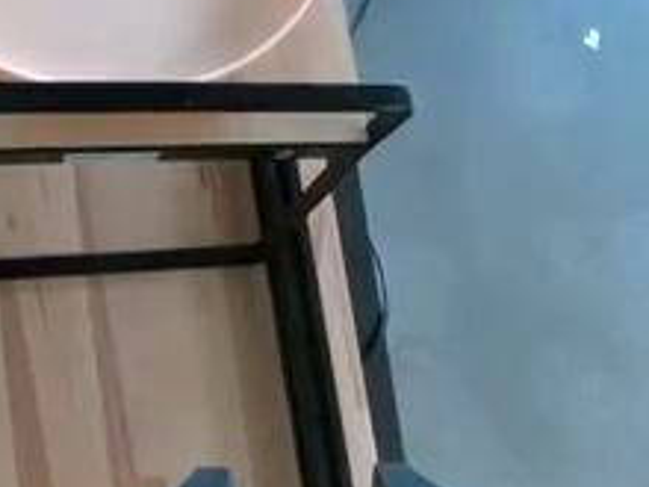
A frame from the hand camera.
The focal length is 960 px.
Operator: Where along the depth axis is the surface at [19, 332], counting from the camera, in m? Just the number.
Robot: 0.450
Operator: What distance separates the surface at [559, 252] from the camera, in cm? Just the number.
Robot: 164.5
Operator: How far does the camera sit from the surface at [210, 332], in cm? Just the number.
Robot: 48.9
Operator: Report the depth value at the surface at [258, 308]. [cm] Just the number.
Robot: 50.3
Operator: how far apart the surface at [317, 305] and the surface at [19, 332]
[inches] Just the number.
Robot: 5.9
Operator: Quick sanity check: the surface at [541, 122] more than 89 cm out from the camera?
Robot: yes
